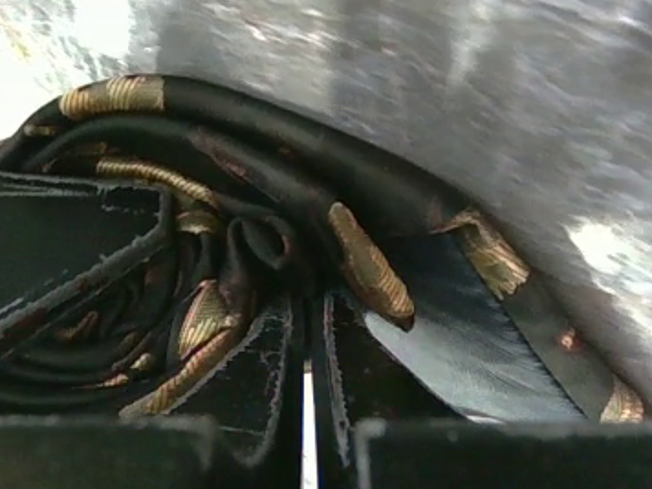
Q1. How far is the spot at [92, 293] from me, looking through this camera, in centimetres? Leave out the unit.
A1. 12.3

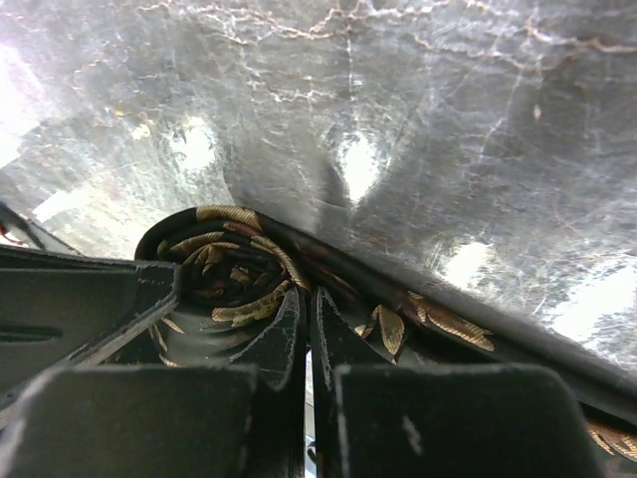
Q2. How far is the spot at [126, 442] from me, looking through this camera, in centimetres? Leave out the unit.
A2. 3.1

